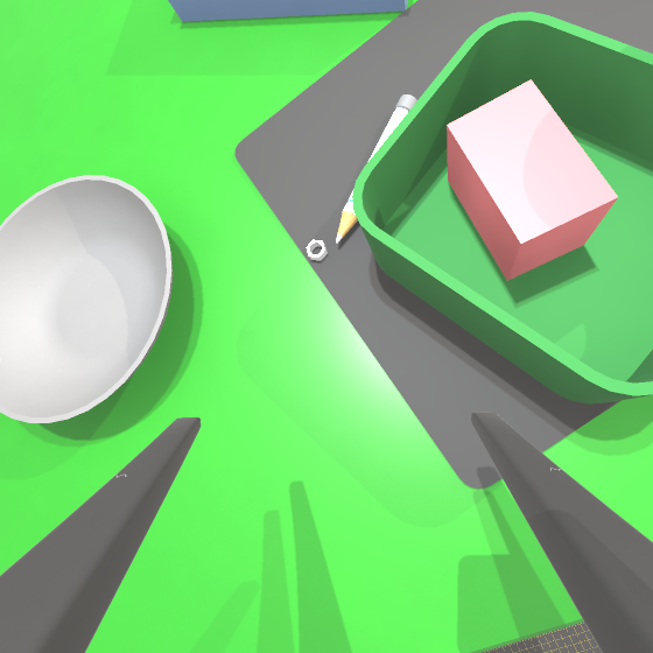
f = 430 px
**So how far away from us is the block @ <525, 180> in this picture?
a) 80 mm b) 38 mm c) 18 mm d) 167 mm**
d) 167 mm

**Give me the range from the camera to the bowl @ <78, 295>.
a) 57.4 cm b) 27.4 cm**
b) 27.4 cm

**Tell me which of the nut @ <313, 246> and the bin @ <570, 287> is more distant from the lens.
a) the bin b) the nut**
b) the nut

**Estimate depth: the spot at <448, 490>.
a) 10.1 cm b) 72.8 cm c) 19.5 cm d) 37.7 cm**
c) 19.5 cm

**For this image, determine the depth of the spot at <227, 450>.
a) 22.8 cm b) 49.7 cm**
a) 22.8 cm

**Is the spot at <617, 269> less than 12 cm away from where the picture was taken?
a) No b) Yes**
a) No

